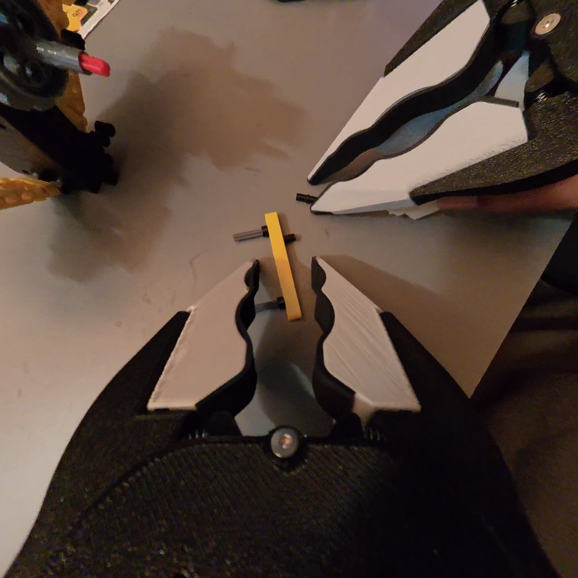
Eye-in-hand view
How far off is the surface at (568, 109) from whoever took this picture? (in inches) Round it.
3 inches
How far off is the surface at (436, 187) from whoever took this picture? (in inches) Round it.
4 inches
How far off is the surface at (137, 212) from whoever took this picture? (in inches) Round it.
6 inches
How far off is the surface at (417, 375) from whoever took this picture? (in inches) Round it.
3 inches
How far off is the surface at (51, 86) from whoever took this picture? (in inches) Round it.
4 inches
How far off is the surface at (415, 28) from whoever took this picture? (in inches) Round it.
8 inches
